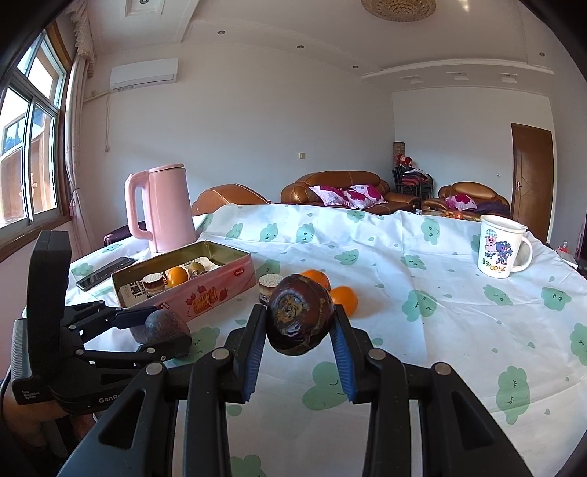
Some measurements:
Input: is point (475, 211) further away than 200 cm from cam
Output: Yes.
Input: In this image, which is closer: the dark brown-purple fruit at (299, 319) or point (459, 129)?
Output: The dark brown-purple fruit at (299, 319).
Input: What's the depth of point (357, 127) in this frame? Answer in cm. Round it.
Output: 342 cm.
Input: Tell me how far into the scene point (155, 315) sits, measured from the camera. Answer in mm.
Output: 179 mm.
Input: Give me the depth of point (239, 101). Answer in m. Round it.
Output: 2.26 m.
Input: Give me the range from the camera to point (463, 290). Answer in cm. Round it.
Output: 26 cm.
